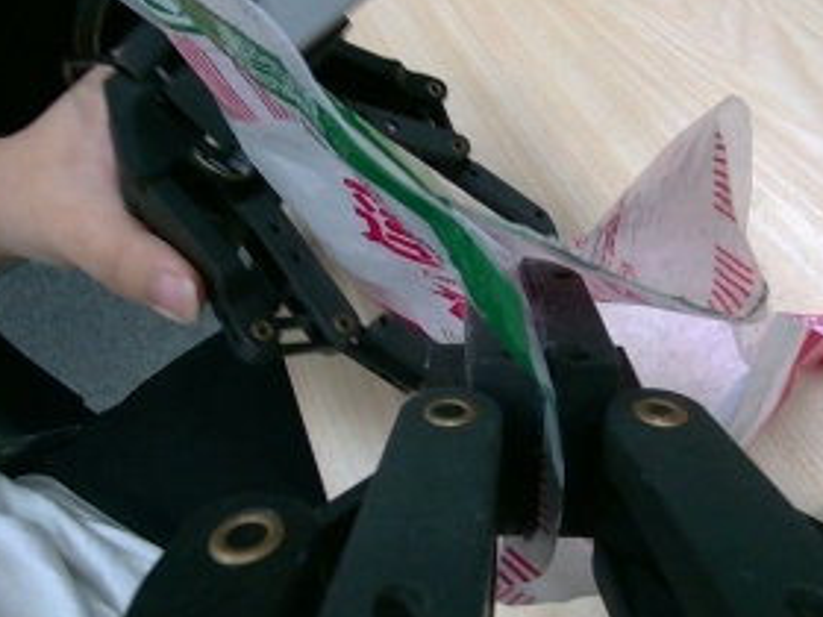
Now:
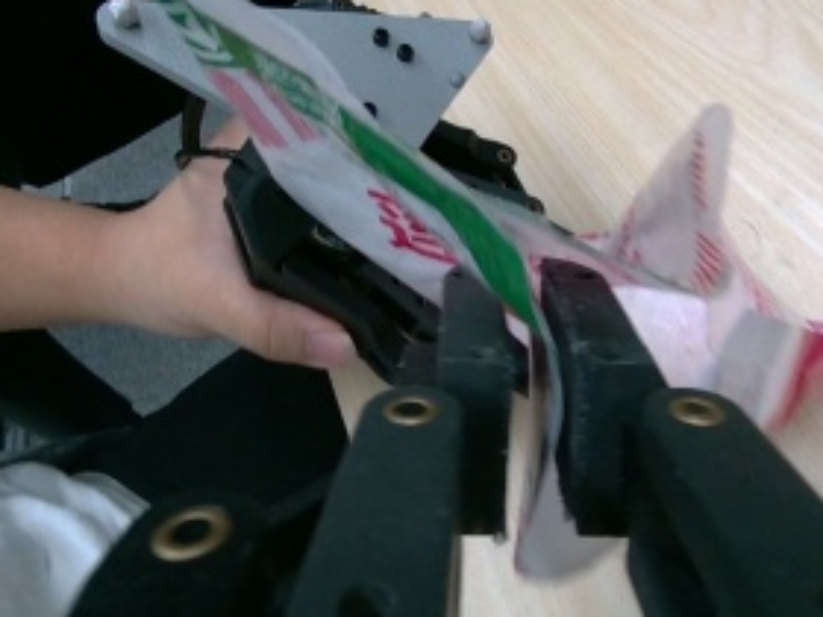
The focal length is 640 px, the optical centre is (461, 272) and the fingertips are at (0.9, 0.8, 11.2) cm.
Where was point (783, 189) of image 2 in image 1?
[759, 191]
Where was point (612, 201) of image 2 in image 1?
[585, 199]
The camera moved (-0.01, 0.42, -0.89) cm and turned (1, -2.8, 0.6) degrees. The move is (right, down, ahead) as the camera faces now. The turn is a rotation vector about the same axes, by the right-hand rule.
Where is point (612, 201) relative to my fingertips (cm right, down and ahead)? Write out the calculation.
In image 1: (585, 199)
Lens distortion: small
With the camera's turn undone = (585, 199) rotated by (-1, 2.8, -0.6) degrees = (617, 208)
Parallax in y = 208 - 201 = 7 px, too small to triangulate
Depth ≈ 27.0 cm
Right of the camera = (x - centre x) × depth / focal length = (612 - 461) × 27.0 / 640 = 6.4 cm
Down from the camera = (y - centre y) × depth / focal length = (201 - 272) × 27.0 / 640 = -3.0 cm
From the fingertips = (right, down, depth) - fingertips = (6.4, -3.0, 27.0) - (0.9, 0.8, 11.2) = (5.5, -3.8, 15.8) cm
Would the fingertips close on that exact spot? no
